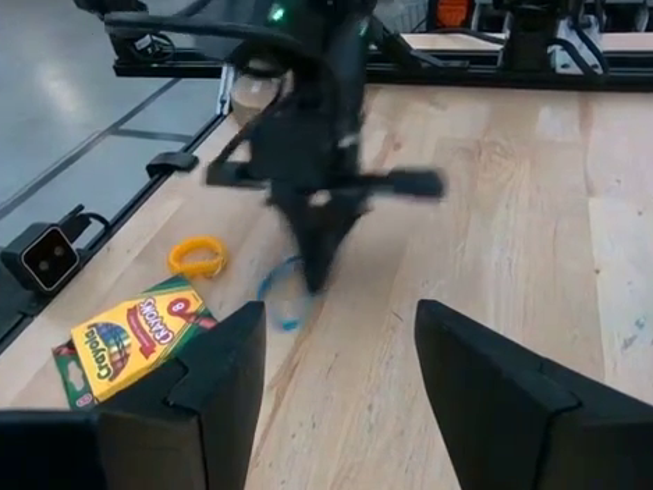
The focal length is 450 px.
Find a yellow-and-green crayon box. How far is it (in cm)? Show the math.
Location: (134, 336)
Edge pixels: (82, 368), (198, 297)
Apparent span = sqrt((198 - 82)**2 + (368 - 297)**2) = 136 px
Actual span ~ 9.7 cm
Depth = focal length * actual span / apparent span = 450 * 9.7 / 136 = 32.1 cm
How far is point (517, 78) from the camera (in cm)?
56.1
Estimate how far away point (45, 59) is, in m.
3.903
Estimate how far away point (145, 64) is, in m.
0.769
